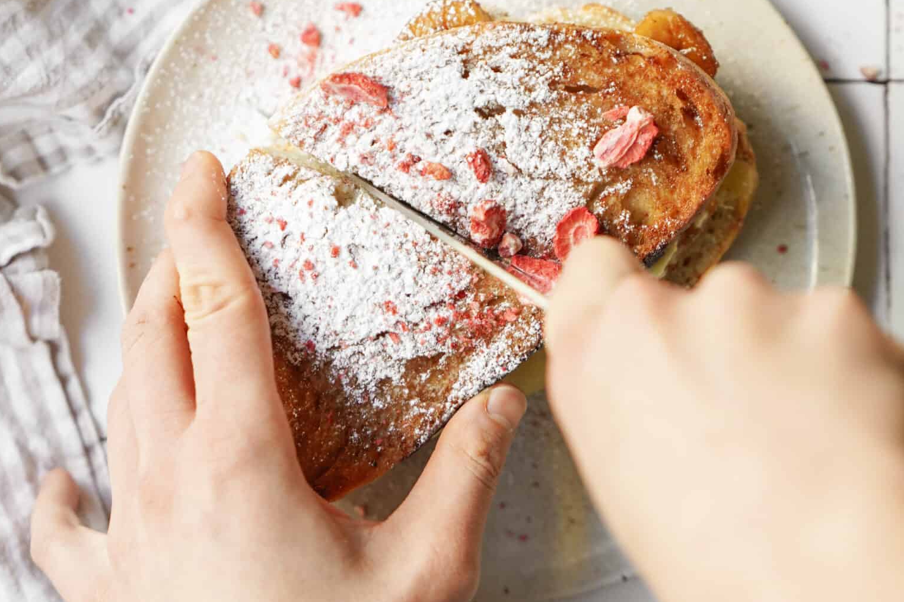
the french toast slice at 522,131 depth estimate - 42.0 cm
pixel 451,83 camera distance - 42.2 cm
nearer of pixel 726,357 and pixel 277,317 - Pixel 726,357
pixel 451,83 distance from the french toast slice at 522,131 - 2.3 cm
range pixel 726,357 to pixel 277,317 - 17.9 cm
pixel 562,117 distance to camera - 42.4 cm
